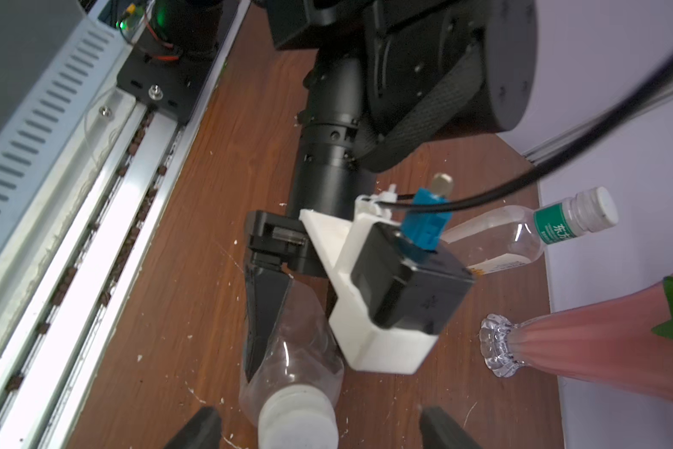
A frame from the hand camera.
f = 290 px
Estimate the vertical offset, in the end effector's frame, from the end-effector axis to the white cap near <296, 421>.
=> down by 4.2 cm
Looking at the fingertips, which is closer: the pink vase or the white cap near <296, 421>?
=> the white cap
